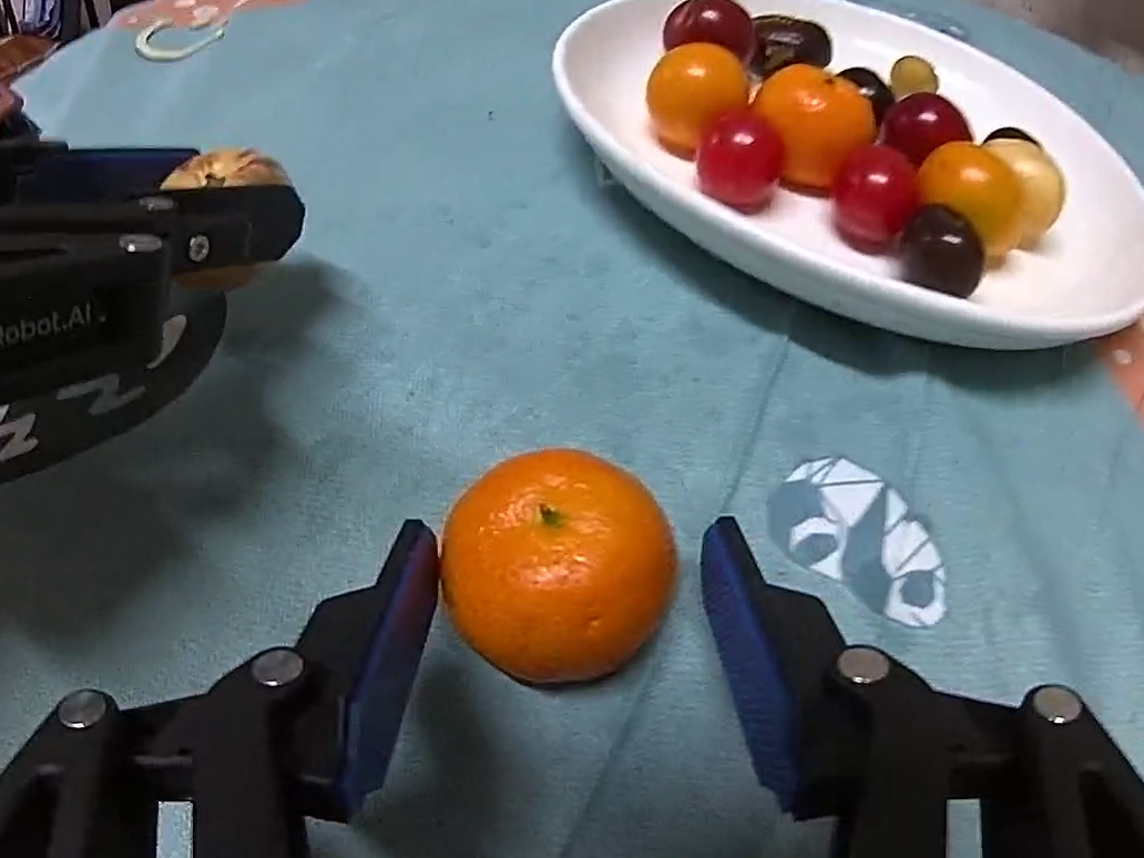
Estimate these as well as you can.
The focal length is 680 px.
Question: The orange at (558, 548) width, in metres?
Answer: 0.042 m

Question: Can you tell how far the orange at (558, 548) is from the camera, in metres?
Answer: 0.111 m

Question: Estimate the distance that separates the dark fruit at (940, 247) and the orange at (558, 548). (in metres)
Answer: 0.142 m

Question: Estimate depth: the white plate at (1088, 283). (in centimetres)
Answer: 19.4 cm

